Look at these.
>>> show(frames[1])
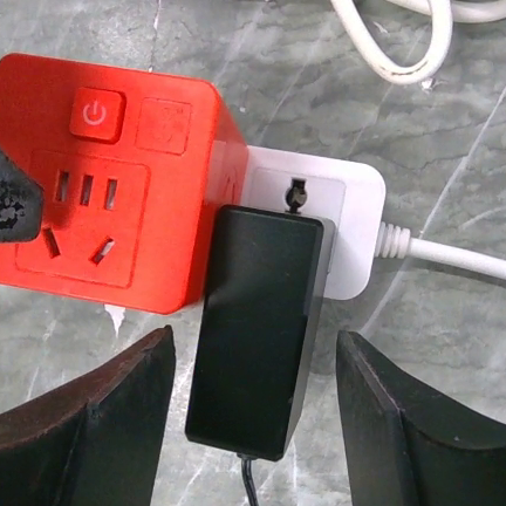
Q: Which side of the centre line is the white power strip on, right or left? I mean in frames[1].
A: right
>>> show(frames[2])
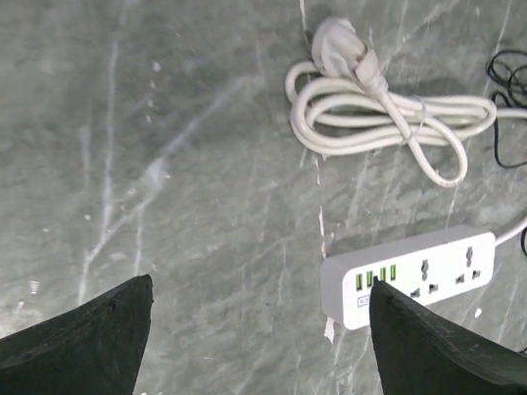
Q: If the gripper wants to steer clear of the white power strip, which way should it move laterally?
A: left
